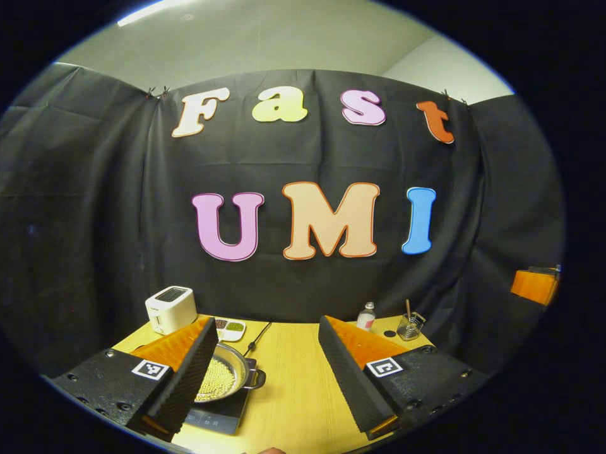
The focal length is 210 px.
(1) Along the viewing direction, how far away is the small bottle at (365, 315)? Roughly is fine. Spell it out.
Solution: six hundred eight millimetres
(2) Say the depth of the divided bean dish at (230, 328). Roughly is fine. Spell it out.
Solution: six hundred fifty-eight millimetres
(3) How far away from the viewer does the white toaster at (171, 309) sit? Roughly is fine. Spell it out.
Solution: five hundred thirty-two millimetres
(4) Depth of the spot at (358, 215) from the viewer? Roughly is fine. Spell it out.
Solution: six hundred ninety-nine millimetres
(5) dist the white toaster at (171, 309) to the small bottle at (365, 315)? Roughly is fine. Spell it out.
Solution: six hundred seventy-five millimetres
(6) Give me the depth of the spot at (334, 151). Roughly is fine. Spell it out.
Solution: six hundred eighty millimetres
